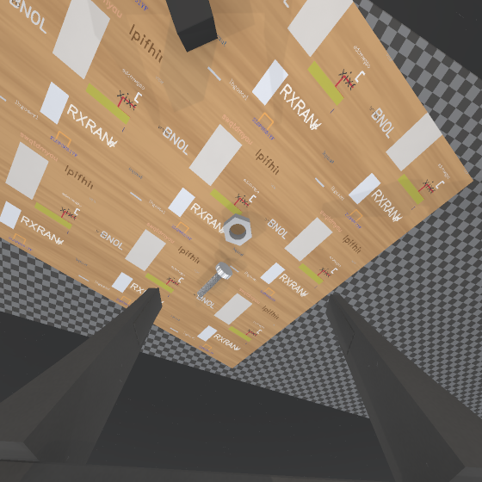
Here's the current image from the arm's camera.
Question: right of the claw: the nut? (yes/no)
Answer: No.

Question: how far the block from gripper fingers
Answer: Distance from the fingertips to the block: 21.2 cm.

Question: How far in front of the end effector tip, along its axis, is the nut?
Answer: Counting only the direction the gripper points, the nut is ahead of the jaw tips by 12.3 cm.

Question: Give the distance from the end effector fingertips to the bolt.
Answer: From the end effector fingertips to the bolt it is 12.5 cm.

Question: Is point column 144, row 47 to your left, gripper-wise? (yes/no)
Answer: Yes.

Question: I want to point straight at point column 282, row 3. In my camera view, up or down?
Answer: Judging by the wrist camera, the tool tip reaches alignment with point column 282, row 3 by moving up.

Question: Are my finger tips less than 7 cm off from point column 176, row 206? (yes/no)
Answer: No.

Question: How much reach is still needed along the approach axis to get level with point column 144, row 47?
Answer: Measured along the approach axis, the fingertips are short of point column 144, row 47 by 13.3 cm.

